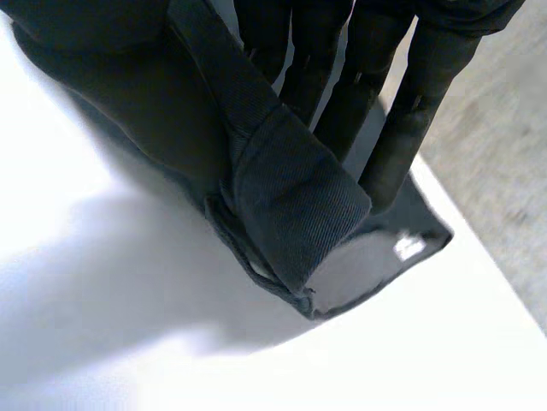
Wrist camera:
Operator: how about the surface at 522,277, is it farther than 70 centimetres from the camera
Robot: no
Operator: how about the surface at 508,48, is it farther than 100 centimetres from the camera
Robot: no
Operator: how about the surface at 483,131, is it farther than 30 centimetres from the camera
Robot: yes
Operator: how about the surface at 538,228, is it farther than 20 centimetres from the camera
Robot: yes
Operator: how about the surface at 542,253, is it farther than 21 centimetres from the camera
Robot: yes
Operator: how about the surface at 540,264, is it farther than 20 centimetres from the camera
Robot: yes
